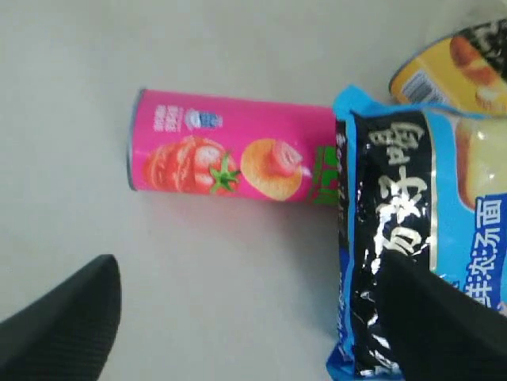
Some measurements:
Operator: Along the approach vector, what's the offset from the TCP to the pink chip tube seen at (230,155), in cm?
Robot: 11.2 cm
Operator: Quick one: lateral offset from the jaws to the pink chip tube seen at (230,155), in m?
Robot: left: 0.011 m
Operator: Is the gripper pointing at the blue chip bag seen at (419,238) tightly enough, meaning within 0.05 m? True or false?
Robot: false
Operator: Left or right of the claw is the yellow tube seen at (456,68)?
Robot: right
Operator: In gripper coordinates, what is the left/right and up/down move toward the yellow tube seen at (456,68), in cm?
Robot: right: 14.8 cm and up: 4.4 cm
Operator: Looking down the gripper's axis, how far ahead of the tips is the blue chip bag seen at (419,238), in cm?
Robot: 7.2 cm
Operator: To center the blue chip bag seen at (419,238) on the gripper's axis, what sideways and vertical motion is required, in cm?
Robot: right: 8.5 cm and down: 2.7 cm
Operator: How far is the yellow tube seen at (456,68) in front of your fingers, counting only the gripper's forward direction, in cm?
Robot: 18.6 cm
